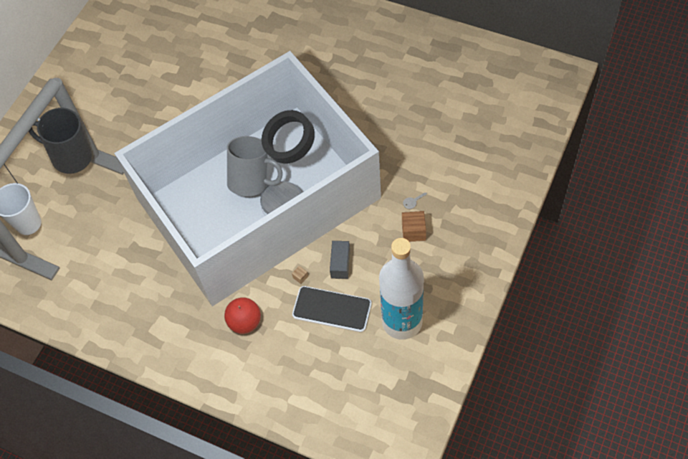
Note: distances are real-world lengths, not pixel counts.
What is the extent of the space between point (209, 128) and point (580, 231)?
120.2 cm

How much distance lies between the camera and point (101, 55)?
211.9 centimetres

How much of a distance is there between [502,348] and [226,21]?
1089mm

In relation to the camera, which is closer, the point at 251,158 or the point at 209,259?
the point at 209,259

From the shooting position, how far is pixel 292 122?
6.546ft

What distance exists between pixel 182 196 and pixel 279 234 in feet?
0.921

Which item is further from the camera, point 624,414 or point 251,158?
point 624,414

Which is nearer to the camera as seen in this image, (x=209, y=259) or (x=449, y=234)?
(x=209, y=259)

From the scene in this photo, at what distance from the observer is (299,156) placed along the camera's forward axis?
70.64 inches

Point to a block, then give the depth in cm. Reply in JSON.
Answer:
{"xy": [413, 226], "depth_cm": 181.2}

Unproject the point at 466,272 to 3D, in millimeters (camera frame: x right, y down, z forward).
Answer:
(236, 83, 1806)

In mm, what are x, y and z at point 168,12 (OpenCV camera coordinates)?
(-403, -499, 2168)

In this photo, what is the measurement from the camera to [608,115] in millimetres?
2799

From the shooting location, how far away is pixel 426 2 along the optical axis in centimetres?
209.5

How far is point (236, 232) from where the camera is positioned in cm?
187.6

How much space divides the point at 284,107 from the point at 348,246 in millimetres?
366

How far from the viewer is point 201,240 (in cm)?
187.2

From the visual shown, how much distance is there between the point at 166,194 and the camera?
1928 millimetres
